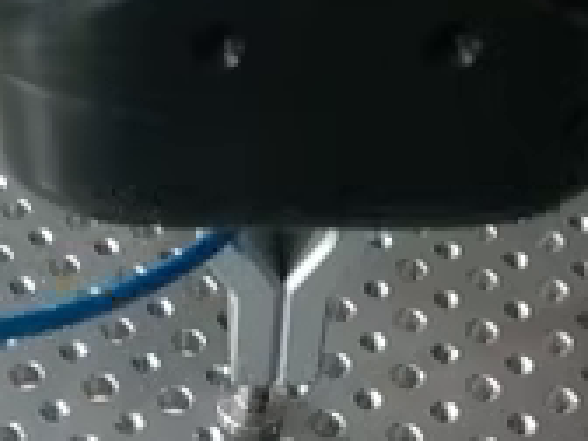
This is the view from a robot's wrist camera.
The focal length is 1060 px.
Pixel (173, 376) appears at a camera distance of 0.278 m.
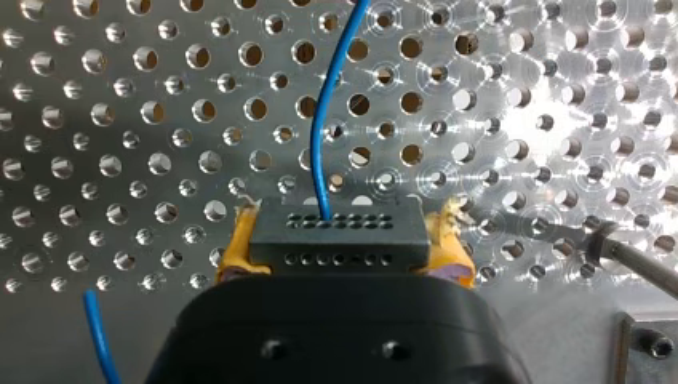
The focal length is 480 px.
The connector at (335, 242) appears at a camera distance of 0.116 m.
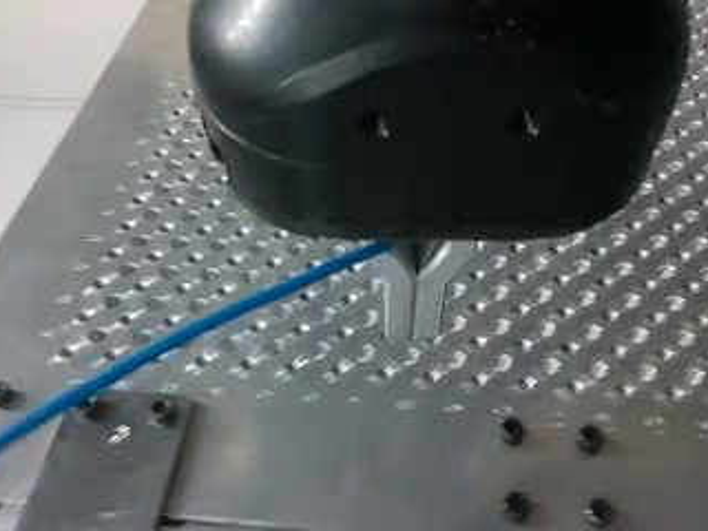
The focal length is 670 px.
Pixel (67, 248) appears at a camera distance of 0.344 m.
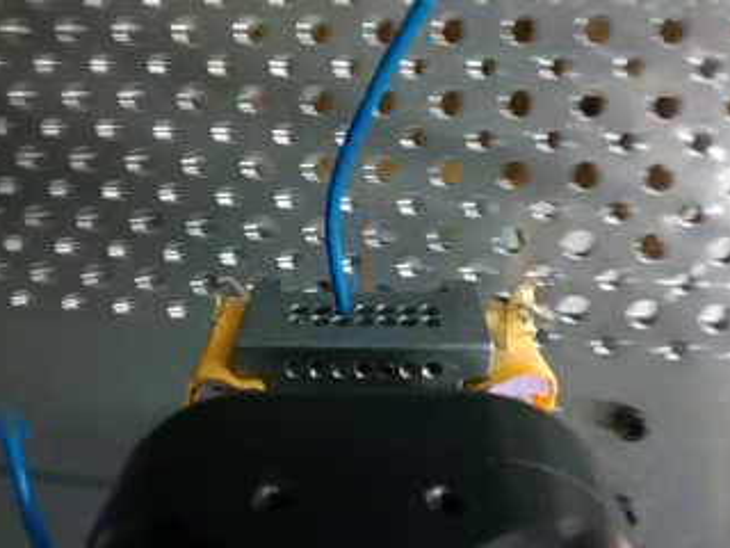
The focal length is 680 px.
Pixel (327, 30) appears at a camera distance of 0.207 m.
